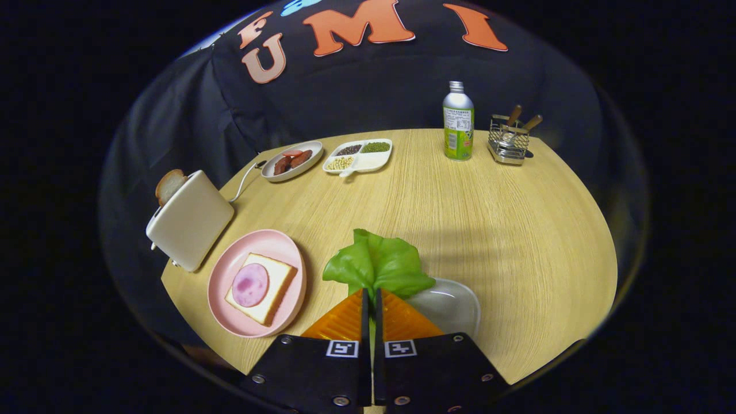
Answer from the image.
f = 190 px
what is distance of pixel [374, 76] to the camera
0.464 metres
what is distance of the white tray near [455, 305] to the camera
0.155 metres
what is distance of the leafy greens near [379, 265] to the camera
0.156 metres
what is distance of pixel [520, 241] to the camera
0.197 metres
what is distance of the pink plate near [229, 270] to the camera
0.241 metres
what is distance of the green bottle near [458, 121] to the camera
0.270 metres
